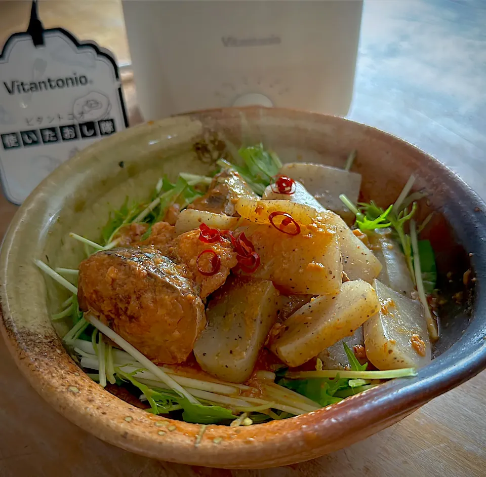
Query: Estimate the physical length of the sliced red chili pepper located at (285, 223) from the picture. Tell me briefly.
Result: Maybe 13 mm.
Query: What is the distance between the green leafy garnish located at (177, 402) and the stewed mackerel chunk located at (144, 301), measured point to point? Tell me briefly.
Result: Roughly 40 mm.
